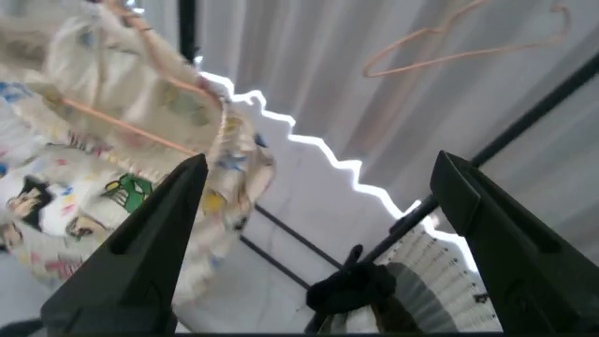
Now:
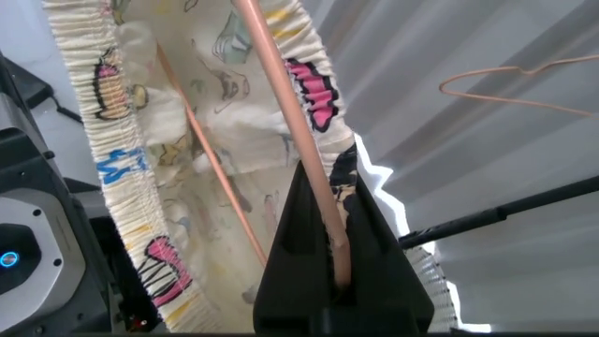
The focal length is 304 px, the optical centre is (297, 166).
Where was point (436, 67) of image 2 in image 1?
[353, 56]
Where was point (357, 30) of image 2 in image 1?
[267, 50]
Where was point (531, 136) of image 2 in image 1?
[462, 85]
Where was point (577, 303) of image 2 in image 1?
[565, 217]
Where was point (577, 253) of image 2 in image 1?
[546, 172]
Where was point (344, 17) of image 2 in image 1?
[251, 42]
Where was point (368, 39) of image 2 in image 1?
[281, 54]
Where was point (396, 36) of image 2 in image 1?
[305, 42]
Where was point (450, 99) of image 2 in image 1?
[378, 80]
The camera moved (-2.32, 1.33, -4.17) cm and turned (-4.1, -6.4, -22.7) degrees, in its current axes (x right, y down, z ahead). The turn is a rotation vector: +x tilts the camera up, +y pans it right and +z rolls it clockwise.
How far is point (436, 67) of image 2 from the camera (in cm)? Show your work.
Same point in image 1: (353, 56)
Lens distortion: small
Corrected for the turn = (353, 56) rotated by (4.1, 6.4, 22.7) degrees = (436, 66)
Parallax in y = 66 - 67 = -1 px, too small to triangulate
Depth: about 101.8 cm
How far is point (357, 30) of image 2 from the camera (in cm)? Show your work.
Same point in image 1: (267, 50)
Lens distortion: small
Corrected for the turn = (267, 50) rotated by (4.1, 6.4, 22.7) degrees = (353, 28)
Parallax in x = 353 - 357 = -4 px, too small to triangulate
Depth: about 127.2 cm
